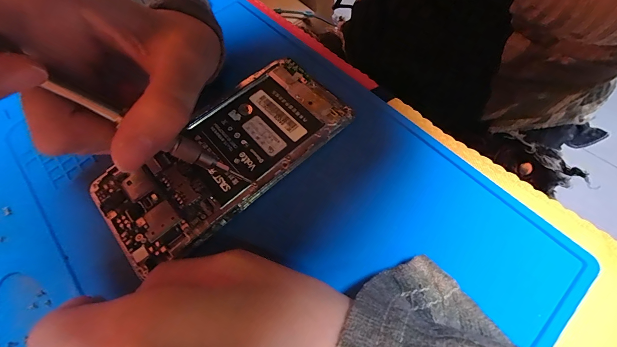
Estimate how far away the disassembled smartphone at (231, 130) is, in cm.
17.5
